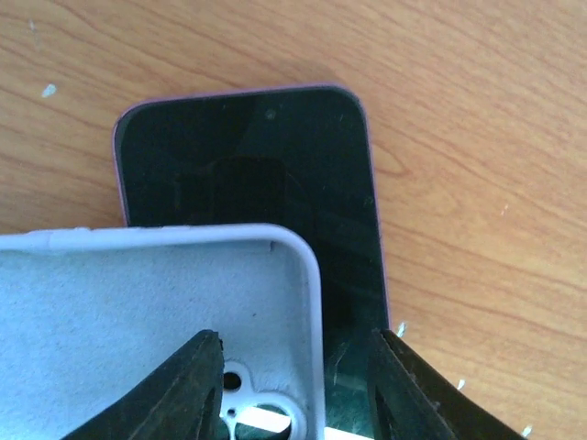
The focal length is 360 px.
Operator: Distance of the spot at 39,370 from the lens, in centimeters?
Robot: About 9.2 cm
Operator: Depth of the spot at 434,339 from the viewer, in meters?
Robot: About 0.124 m
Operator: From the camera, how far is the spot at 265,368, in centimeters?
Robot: About 9.8 cm
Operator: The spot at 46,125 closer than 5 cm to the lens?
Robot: No
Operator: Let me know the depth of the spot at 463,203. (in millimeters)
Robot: About 124 mm
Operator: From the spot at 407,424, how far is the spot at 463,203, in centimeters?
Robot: About 8.1 cm
